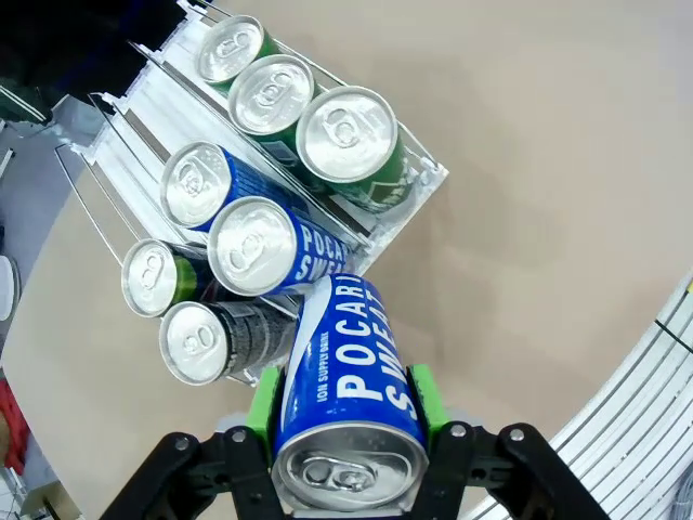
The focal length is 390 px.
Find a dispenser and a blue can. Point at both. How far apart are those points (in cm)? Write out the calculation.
Dispenser: at (141, 99), depth ≈ 40.2 cm
Blue can: at (350, 364), depth ≈ 13.0 cm
Difference in the image plane ≈ 34.5 cm
Depth difference = 40.2 - 13.0 = 27.2 cm
Distance = √(difference in the image plane² + depth difference²) = √(34.5² + 27.2²) = 43.9 cm
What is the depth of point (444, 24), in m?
0.322
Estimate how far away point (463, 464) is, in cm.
9.4
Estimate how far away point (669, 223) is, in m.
0.263
